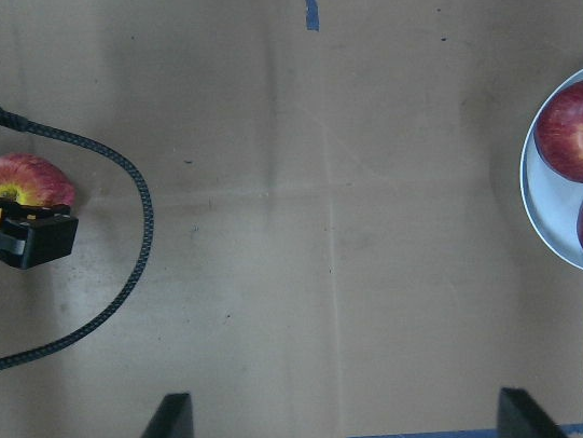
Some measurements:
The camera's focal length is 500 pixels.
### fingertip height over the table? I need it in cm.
Approximately 28.4 cm.

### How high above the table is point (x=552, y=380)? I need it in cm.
Approximately 0.0 cm.

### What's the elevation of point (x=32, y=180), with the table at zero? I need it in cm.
Approximately 6.0 cm.

